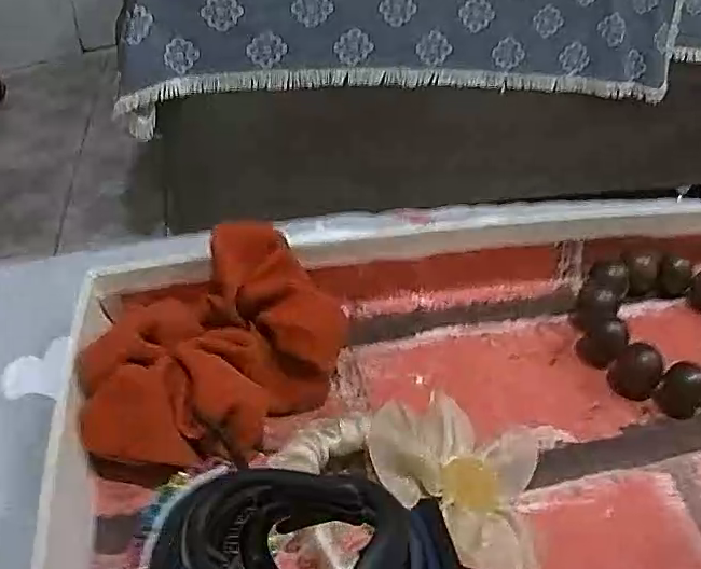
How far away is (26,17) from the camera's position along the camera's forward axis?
9.249 ft

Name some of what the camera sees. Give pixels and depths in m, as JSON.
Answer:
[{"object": "tray", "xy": [59, 426], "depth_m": 0.191}]

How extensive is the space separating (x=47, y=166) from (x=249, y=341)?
2.154m

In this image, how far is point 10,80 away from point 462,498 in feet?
11.090

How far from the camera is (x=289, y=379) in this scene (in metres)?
0.228

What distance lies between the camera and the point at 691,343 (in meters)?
0.261

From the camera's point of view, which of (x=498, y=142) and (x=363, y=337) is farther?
(x=498, y=142)

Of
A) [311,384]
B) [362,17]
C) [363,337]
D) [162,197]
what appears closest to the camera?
[311,384]

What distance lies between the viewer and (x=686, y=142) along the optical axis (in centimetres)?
169.1

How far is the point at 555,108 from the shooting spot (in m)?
1.542

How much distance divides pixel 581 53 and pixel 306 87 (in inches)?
25.73

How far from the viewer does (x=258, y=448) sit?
0.713 feet

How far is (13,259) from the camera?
5.411 ft

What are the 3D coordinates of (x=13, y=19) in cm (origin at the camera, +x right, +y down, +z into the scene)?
(-161.5, -135.1, 280.2)

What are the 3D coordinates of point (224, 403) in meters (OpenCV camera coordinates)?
(-0.039, 0.037, 0.204)

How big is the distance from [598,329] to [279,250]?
12.6 centimetres

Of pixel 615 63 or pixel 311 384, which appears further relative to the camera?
pixel 615 63

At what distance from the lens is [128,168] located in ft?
6.619
